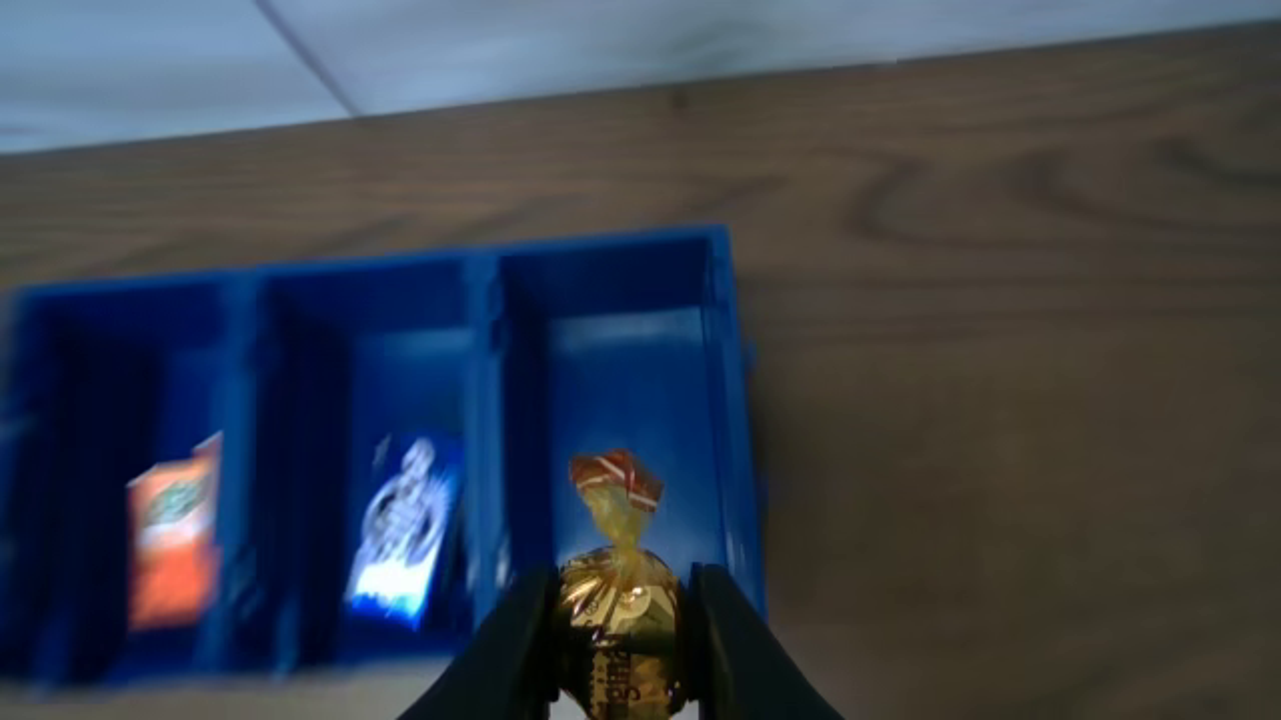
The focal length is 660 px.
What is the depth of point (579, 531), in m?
0.32
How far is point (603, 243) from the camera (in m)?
0.28
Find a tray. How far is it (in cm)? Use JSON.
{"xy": [545, 349], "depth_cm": 34.0}
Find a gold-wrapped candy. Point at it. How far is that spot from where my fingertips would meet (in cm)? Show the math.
Where the fingertips would meet: at (639, 567), depth ≈ 9.9 cm
Gold-wrapped candy: at (621, 673), depth ≈ 7.7 cm
Ahead = object depth − fingertip depth = 7.7 − 9.9 = -2.2 cm
Right of the fingertips ≈ -0.2 cm
Down from the fingertips ≈ 0.6 cm
Straight-line distance = √(ahead² + right² + down²) = √((-2.2)² + (-0.2)² + 0.6²) = 2.3 cm
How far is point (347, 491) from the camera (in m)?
0.32
